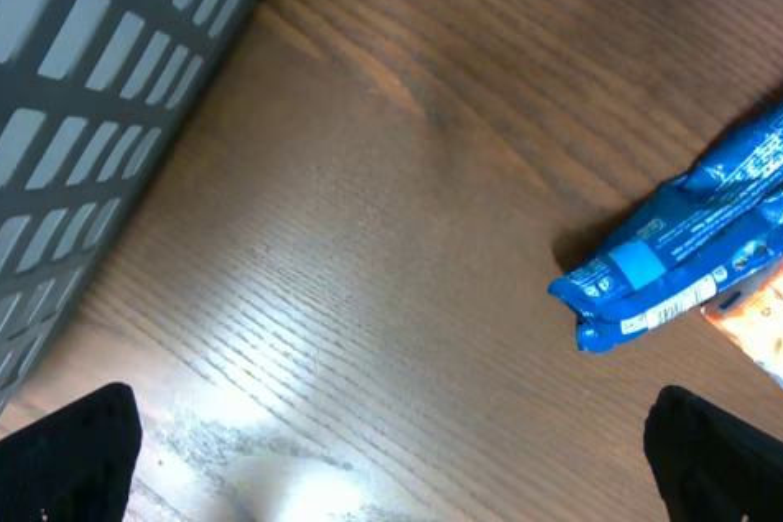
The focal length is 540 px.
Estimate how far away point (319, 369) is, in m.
0.292
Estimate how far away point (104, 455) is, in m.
0.090
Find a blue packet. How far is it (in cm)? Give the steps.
Location: (722, 219)
Opposite edges: (698, 163), (771, 260)
Span in pixels = √((771 − 698)² + (260 − 163)²) = 121 px
Actual span ≈ 5.7 cm
Depth = focal length × actual span / span in pixels = 540 × 5.7 / 121 = 25.4 cm
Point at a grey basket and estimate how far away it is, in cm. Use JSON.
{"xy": [46, 35], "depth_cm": 13.2}
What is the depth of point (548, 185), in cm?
28.1
